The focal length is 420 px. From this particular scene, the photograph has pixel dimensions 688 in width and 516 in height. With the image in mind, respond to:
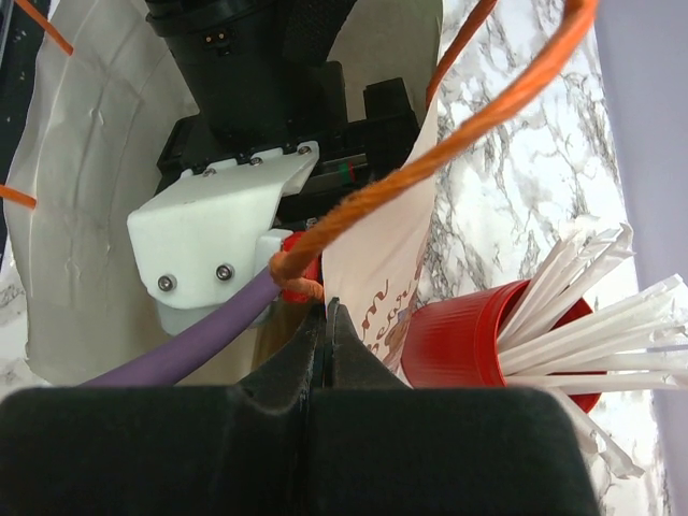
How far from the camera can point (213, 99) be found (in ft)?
0.561

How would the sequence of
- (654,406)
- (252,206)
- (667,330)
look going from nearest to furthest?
(252,206), (667,330), (654,406)

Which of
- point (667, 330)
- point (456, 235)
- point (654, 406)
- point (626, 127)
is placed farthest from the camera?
point (626, 127)

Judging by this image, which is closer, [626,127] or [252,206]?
[252,206]

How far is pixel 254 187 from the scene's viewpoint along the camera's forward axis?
0.436 feet

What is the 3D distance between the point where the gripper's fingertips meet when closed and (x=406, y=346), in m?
0.292

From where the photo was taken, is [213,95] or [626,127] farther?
[626,127]

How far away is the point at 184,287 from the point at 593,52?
739mm

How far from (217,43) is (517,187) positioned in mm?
461

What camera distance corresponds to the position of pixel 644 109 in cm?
57.9

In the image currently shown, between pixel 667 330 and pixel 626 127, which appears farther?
pixel 626 127

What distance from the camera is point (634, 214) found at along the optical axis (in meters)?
0.580

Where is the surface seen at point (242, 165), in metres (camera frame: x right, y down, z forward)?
(-0.043, -0.039, 0.173)

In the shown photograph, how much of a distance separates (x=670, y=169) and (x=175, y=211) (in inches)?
24.92

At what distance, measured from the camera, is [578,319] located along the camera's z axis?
0.309 meters

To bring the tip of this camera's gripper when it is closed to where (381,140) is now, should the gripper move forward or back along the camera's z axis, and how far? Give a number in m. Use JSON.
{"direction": "forward", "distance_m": 0.028}

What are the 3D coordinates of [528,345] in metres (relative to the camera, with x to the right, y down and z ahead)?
(0.146, 0.069, 0.338)

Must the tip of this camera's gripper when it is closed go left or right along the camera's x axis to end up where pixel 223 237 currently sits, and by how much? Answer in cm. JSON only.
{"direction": "left", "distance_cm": 3.2}

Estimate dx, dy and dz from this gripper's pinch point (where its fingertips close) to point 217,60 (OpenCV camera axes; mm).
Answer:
(-42, -94, 8)

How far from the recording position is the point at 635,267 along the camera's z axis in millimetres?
569

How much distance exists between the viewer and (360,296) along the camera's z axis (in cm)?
16.2

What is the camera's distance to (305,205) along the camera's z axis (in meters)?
0.168

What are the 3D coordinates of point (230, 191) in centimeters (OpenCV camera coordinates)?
(-3.7, -2.2, 13.4)

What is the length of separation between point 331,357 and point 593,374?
0.301 meters

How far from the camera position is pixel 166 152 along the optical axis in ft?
0.735

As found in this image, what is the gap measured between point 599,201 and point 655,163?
8.5cm

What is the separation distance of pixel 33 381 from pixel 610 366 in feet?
1.459
